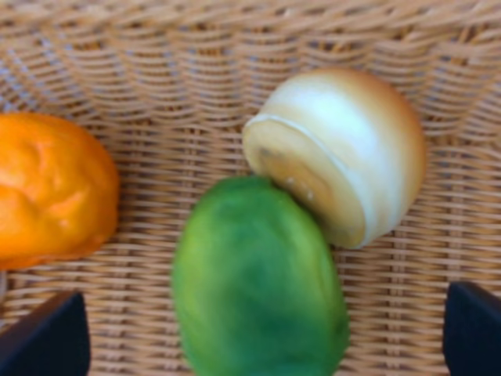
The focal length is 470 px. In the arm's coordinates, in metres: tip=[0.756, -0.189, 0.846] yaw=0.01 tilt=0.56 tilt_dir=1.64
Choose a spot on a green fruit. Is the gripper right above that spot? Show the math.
Green fruit: pixel (258, 290)
Going straight down, the gripper lands at: (268, 302)
Offset right in the picture ~ -0.003 m
Offset up in the picture ~ 0.004 m
Picture right, in the arm's axes = (cos(yaw), sin(yaw)) = (cos(0.01), sin(0.01)) = (1.000, 0.010)
Picture up, in the arm's axes = (-sin(yaw), cos(yaw)) = (-0.010, 1.000)
Move = offset right * picture right + offset up * picture up = -0.003 * (1.000, 0.010) + 0.004 * (-0.010, 1.000) = (-0.003, 0.004) m
Goal = tip + move = (0.756, -0.189) + (-0.003, 0.004) = (0.753, -0.185) m
Length of the move = sqrt((-0.003)**2 + 0.004**2) = 0.005 m
Lined up (within 0.02 m)? 0.005 < 0.02, so yes
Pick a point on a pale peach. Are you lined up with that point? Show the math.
Pale peach: pixel (344, 150)
Going straight down, the gripper lands at: (268, 302)
Offset right in the picture ~ 0.027 m
Offset up in the picture ~ 0.051 m
Picture right, in the arm's axes = (cos(yaw), sin(yaw)) = (cos(0.01), sin(0.01)) = (1.000, 0.010)
Picture up, in the arm's axes = (-sin(yaw), cos(yaw)) = (-0.010, 1.000)
Move = offset right * picture right + offset up * picture up = 0.027 * (1.000, 0.010) + 0.051 * (-0.010, 1.000) = (0.026, 0.051) m
Goal = tip + move = (0.756, -0.189) + (0.026, 0.051) = (0.782, -0.138) m
Length of the move = sqrt(0.026**2 + 0.051**2) = 0.057 m
Lined up (within 0.02 m)? 0.057 >= 0.02, so no
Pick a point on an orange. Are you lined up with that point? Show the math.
Orange: pixel (51, 188)
Going straight down, the gripper lands at: (268, 302)
Offset right in the picture ~ -0.075 m
Offset up in the picture ~ 0.040 m
Picture right, in the arm's axes = (cos(yaw), sin(yaw)) = (cos(0.01), sin(0.01)) = (1.000, 0.010)
Picture up, in the arm's axes = (-sin(yaw), cos(yaw)) = (-0.010, 1.000)
Move = offset right * picture right + offset up * picture up = -0.075 * (1.000, 0.010) + 0.040 * (-0.010, 1.000) = (-0.075, 0.039) m
Goal = tip + move = (0.756, -0.189) + (-0.075, 0.039) = (0.681, -0.150) m
Length of the move = sqrt((-0.075)**2 + 0.039**2) = 0.085 m
Lined up (within 0.02 m)? 0.085 >= 0.02, so no
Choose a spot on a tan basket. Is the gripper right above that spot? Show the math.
Tan basket: pixel (156, 46)
Going straight down, the gripper lands at: (268, 302)
Offset right in the picture ~ -0.043 m
Offset up in the picture ~ 0.099 m
Picture right, in the arm's axes = (cos(yaw), sin(yaw)) = (cos(0.01), sin(0.01)) = (1.000, 0.010)
Picture up, in the arm's axes = (-sin(yaw), cos(yaw)) = (-0.010, 1.000)
Move = offset right * picture right + offset up * picture up = -0.043 * (1.000, 0.010) + 0.099 * (-0.010, 1.000) = (-0.044, 0.099) m
Goal = tip + move = (0.756, -0.189) + (-0.044, 0.099) = (0.712, -0.090) m
Length of the move = sqrt((-0.044)**2 + 0.099**2) = 0.108 m
Lined up (within 0.02 m)? 0.108 >= 0.02, so no
